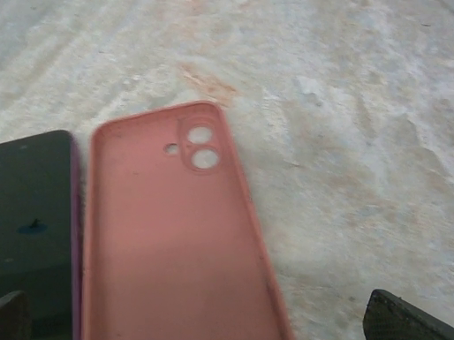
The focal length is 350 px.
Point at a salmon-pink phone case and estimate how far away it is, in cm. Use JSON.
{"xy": [185, 315], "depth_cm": 13.5}
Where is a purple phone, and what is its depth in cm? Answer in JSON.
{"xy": [5, 237], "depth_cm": 15.4}
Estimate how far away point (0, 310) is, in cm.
8.1
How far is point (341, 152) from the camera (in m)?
0.17
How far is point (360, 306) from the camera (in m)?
0.13
